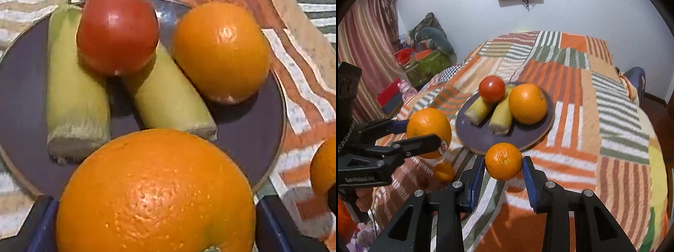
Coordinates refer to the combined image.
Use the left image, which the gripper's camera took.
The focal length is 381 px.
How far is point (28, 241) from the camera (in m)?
0.09
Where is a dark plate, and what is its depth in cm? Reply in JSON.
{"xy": [21, 90], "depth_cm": 23.6}
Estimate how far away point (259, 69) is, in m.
0.23
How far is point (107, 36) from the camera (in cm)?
20.1
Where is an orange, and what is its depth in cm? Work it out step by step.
Location: (222, 51)
Edge pixels: (190, 9), (256, 93)
Size in pixels = sqrt((256 - 190)^2 + (93 - 9)^2) = 107 px
True size ≈ 6.7 cm
Distance = focal length * true size / size in pixels = 381 * 6.7 / 107 = 23.9 cm
